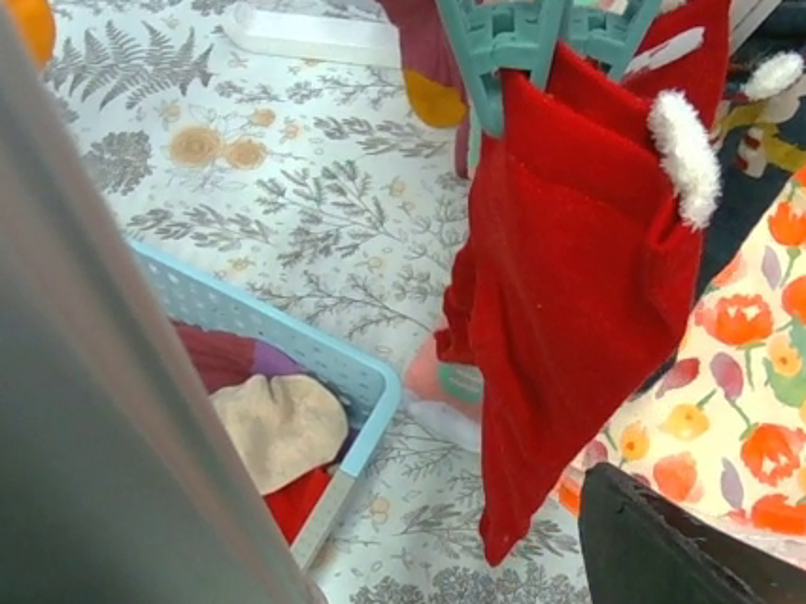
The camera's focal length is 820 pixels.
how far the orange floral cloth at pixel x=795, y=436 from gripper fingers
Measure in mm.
429 mm.
